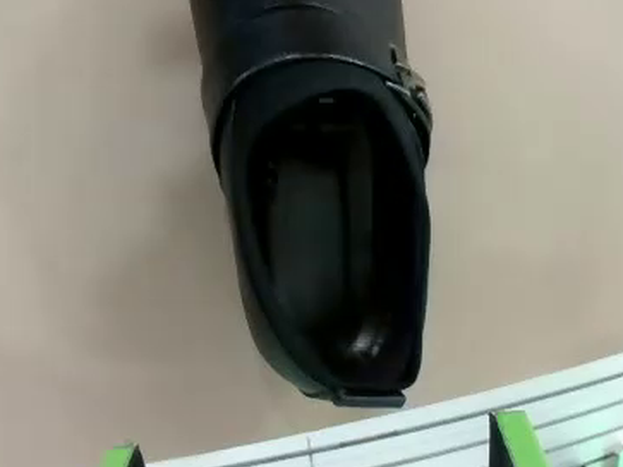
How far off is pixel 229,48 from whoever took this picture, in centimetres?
19 centimetres
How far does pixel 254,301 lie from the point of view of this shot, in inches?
8 inches
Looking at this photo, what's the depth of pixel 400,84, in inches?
8 inches
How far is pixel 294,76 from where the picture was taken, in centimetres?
18 centimetres
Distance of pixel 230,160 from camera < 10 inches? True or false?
true
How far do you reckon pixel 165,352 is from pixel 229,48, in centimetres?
16 centimetres
